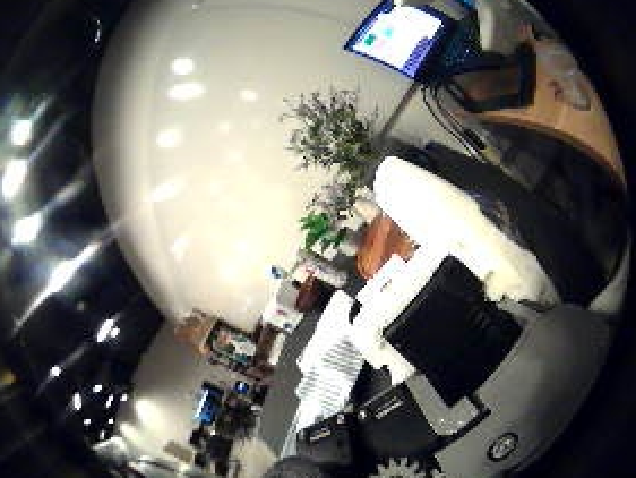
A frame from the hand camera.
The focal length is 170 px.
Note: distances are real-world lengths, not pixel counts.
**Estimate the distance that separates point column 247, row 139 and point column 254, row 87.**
Approximately 245mm.

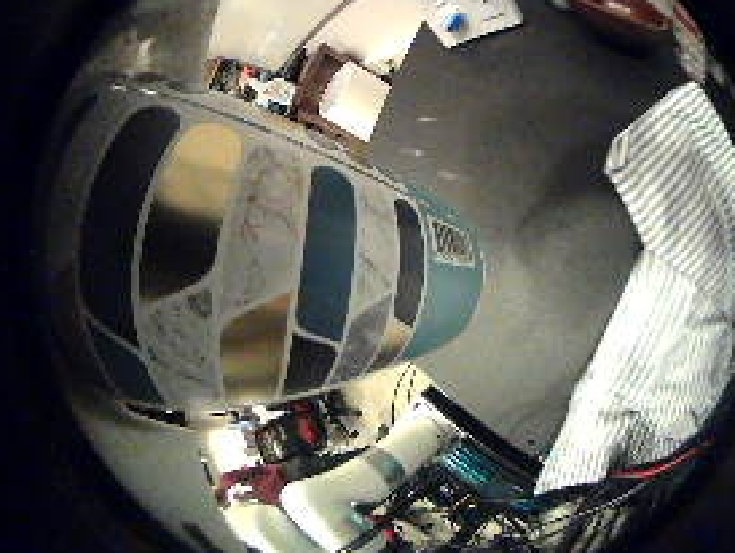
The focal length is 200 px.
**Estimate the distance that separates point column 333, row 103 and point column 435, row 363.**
Approximately 970mm.

